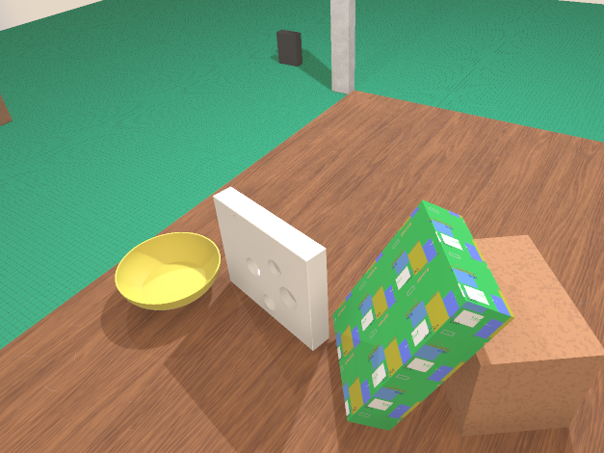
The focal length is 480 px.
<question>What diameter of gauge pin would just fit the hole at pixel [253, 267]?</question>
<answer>0.022 m</answer>
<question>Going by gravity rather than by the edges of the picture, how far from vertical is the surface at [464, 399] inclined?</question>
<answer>0 degrees</answer>
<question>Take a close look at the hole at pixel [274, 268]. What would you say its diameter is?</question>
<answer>0.018 m</answer>
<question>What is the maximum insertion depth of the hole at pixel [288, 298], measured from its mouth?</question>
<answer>0.008 m</answer>
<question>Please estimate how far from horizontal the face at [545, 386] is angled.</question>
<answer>90 degrees</answer>
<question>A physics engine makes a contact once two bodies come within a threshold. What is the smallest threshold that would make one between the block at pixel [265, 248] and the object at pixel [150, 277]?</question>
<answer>0.006 m</answer>
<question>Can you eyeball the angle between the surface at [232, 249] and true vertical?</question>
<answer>0 degrees</answer>
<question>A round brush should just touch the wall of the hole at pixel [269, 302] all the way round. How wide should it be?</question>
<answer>0.019 m</answer>
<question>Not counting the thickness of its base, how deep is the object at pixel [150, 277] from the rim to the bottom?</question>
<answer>0.027 m</answer>
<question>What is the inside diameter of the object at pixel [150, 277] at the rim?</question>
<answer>0.106 m</answer>
